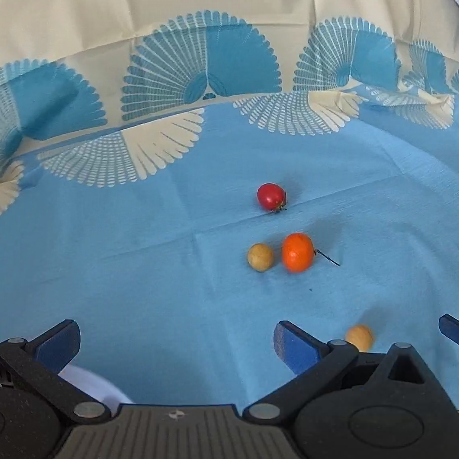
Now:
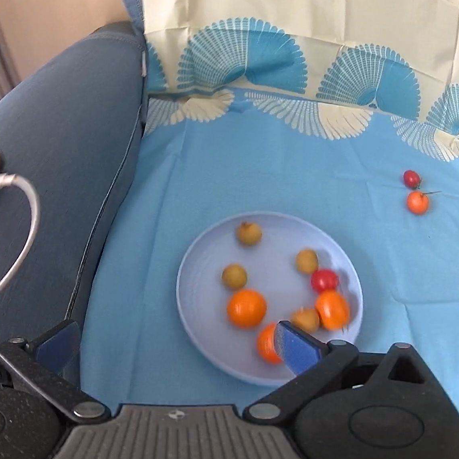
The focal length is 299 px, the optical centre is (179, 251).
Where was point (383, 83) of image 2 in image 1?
[213, 61]
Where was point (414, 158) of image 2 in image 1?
[280, 149]
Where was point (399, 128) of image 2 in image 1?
[251, 112]
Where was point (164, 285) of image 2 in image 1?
out of view
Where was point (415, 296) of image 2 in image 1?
hidden
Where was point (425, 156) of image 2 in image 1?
[298, 139]
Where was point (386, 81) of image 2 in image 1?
[217, 56]
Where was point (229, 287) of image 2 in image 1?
out of view
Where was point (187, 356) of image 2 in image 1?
out of view
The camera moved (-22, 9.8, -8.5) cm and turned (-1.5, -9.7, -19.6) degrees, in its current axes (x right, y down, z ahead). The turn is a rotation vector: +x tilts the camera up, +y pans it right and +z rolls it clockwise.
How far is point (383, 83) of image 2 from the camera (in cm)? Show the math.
In image 1: (213, 61)
Lens distortion: too large to triangulate
Depth by eye ≈ 44.4 cm
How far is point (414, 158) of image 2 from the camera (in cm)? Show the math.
In image 1: (280, 149)
Lens distortion: too large to triangulate
Depth by eye ≈ 41.9 cm
